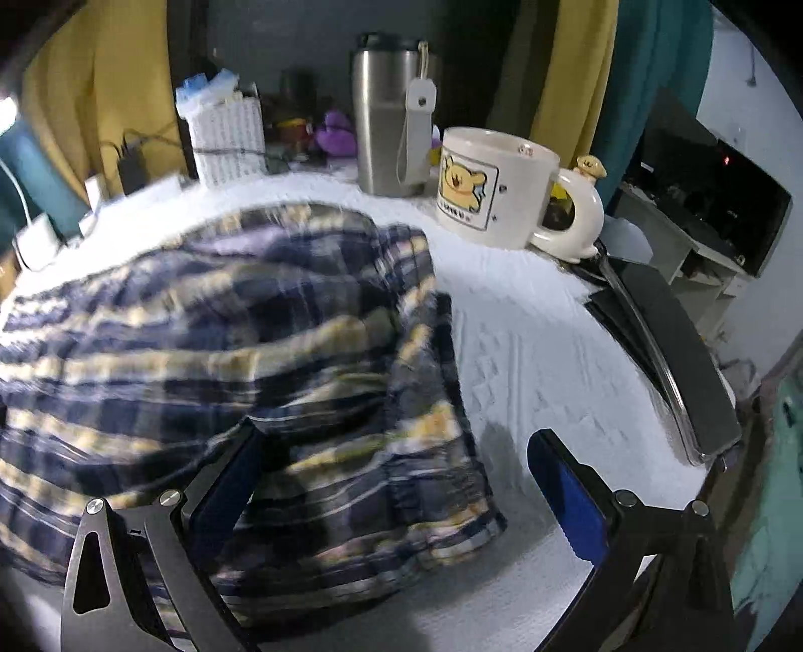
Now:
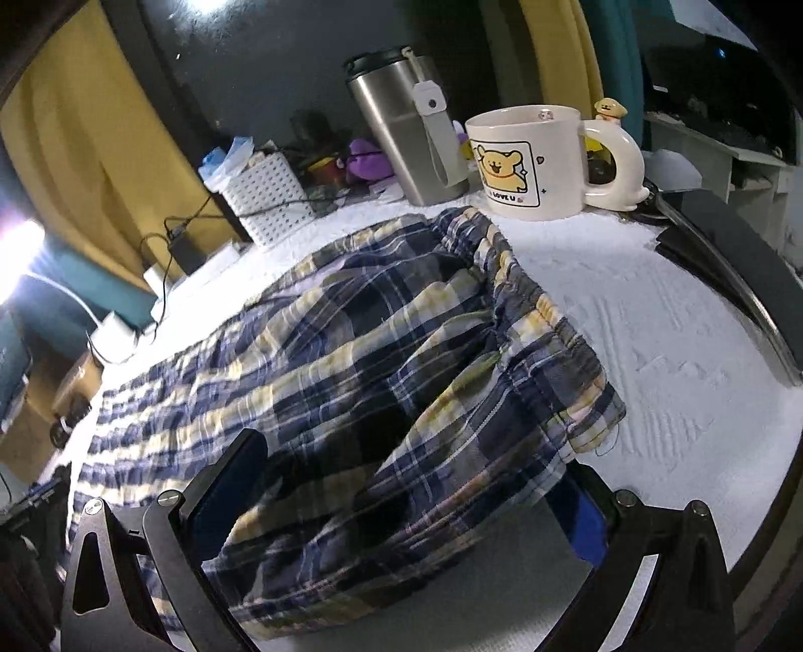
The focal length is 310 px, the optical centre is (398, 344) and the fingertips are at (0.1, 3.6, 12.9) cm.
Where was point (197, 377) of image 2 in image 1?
[99, 309]
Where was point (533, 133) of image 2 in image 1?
[506, 162]
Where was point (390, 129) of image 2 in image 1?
[371, 112]
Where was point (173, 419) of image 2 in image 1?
[67, 347]
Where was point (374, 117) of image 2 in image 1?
[361, 96]
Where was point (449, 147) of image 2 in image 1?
[420, 147]
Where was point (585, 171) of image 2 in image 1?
[542, 213]
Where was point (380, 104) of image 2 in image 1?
[373, 85]
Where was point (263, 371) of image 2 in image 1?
[162, 329]
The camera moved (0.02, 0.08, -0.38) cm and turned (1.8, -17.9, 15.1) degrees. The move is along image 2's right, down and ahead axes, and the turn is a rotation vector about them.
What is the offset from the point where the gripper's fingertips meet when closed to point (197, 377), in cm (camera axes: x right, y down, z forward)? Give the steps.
Match in image 1: (99, 309)
Lens distortion: too large to triangulate
Depth by eye: about 21.1 cm
Right of the camera: about -16.1 cm
Down from the camera: about 2.7 cm
Offset = (right, down, depth) - fingertips = (-16.1, 2.7, 21.1) - (0.1, 3.6, 12.9) = (-16.2, -0.9, 8.2) cm
Between the fingers? no
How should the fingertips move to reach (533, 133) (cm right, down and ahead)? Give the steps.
Match in image 1: (506, 162)
Lens distortion: too large to triangulate
Depth by eye: about 16.0 cm
Right of the camera: about 9.2 cm
Down from the camera: about -14.4 cm
Offset = (right, down, depth) - fingertips = (9.2, -14.4, 16.0) - (0.1, 3.6, 12.9) = (9.1, -18.0, 3.1) cm
Between the fingers? no
